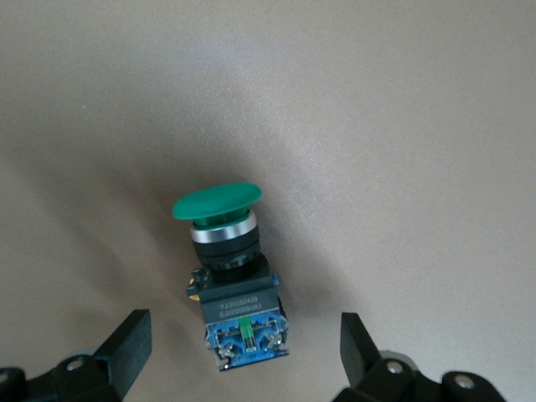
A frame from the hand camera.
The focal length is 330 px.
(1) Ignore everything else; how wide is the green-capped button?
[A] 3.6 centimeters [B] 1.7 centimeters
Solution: B
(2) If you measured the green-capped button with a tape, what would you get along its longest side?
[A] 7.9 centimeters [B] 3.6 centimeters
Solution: B
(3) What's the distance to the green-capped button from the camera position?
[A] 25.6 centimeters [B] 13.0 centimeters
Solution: B
